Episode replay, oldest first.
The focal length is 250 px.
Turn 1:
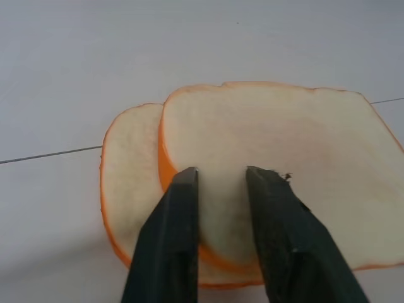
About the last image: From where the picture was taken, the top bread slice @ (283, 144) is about 125 mm away.
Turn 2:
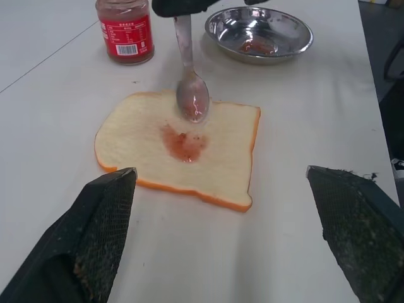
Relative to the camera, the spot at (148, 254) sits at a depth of 167 mm.
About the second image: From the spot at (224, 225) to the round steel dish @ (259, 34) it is 299 mm.
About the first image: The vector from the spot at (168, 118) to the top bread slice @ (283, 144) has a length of 59 mm.
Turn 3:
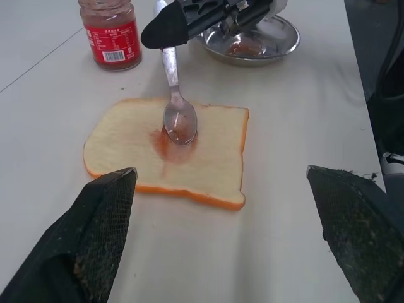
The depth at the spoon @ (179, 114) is 221 mm.
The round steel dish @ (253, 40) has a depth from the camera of 360 mm.
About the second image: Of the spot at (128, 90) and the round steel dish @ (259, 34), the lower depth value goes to the spot at (128, 90).
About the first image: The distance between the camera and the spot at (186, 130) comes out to 120 mm.
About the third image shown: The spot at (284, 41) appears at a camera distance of 347 mm.
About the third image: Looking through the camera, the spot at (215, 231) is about 182 mm away.
